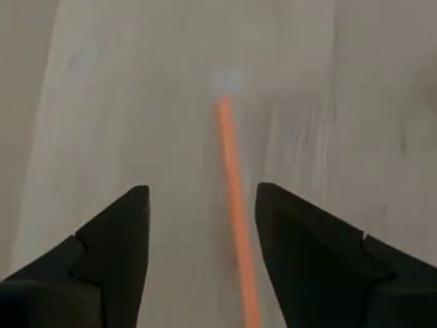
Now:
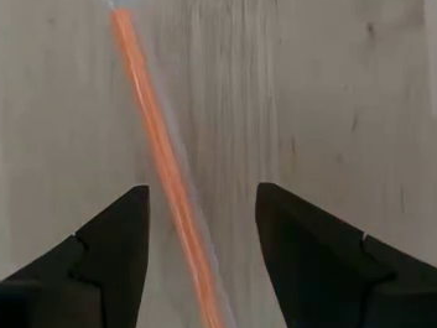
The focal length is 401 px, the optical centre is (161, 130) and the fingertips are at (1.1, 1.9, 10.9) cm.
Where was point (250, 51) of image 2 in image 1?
[312, 142]
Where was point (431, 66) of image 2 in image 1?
out of view
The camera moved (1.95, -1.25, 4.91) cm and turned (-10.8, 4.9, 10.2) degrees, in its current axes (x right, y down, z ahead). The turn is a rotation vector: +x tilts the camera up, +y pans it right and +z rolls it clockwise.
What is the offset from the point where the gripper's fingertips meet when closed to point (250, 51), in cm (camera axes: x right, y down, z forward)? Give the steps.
Match in image 1: (312, 142)
Lens distortion: small
Corrected for the turn = (312, 142) rotated by (10.8, -4.9, -10.2) degrees = (269, 43)
Disparity in x = 269 − 250 = 19 px
Pixels from centre = 269 − 161 = 108 px
Depth = (focal length × move right − pixels from centre × move ahead) / disparity = (401 × 1.95 − 108 × 4.91) / 19 = (781.95 − 530.28) / 19 = 251.67 / 19 = 13.2 cm
Right of the camera = (x − centre x) × depth / focal length = (250 − 161) × 13.2 / 401 = 2.9 cm
Down from the camera = (y − centre y) × depth / focal length = (51 − 130) × 13.2 / 401 = -2.6 cm
Offset = (right, down, depth) − fingertips = (2.9, -2.6, 13.2) − (1.1, 1.9, 10.9) = (1.8, -4.5, 2.3) cm
Would closing now pinch that exact spot? no
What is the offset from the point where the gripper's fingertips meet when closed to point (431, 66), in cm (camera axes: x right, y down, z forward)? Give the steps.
Match in image 1: out of view, so can't triangulate
Depth ≈ 12.2 cm
Right of the camera = (x − centre x) × depth / focal length = (431 − 161) × 12.2 / 401 = 8.2 cm
Down from the camera = (y − centre y) × depth / focal length = (66 − 130) × 12.2 / 401 = -1.9 cm
Offset = (right, down, depth) − fingertips = (8.2, -1.9, 12.2) − (1.1, 1.9, 10.9) = (7.1, -3.8, 1.3) cm
Would closing now pinch that exact spot? no
